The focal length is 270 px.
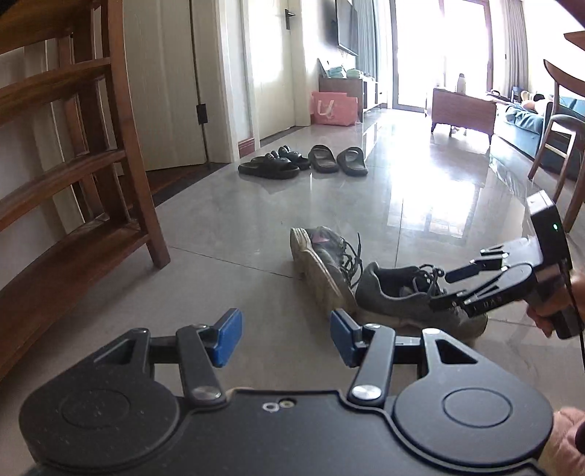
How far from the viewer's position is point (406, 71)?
9.988ft

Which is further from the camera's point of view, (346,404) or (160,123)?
(160,123)

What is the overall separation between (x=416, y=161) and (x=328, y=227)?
0.775 meters

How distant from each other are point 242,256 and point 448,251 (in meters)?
0.480

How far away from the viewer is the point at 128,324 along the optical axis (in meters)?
0.445

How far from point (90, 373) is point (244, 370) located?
0.343m

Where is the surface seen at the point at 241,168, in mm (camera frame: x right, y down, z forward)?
(-204, -333, 1072)

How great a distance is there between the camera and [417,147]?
4.566 ft

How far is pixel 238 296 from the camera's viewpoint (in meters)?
0.501

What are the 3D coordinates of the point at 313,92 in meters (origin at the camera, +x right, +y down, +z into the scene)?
(0.174, -1.240, 1.894)

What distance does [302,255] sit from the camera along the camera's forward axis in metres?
0.480

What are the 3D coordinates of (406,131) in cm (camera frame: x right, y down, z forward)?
(86.4, -89.9, 180.7)

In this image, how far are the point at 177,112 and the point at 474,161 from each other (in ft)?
5.158

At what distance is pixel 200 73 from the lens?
1.014m

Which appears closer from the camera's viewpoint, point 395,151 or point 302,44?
point 395,151

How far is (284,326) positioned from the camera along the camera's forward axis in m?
0.439

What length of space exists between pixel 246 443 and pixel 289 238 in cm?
60.8

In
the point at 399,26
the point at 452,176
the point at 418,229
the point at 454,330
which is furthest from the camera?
the point at 399,26

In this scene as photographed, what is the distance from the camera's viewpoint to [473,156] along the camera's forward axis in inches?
51.89

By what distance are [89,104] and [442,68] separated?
410.5 centimetres

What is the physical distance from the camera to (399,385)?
1.048 feet

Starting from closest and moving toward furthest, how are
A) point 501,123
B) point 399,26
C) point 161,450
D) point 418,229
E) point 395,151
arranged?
point 161,450
point 418,229
point 395,151
point 501,123
point 399,26

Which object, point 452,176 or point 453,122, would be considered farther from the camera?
point 453,122
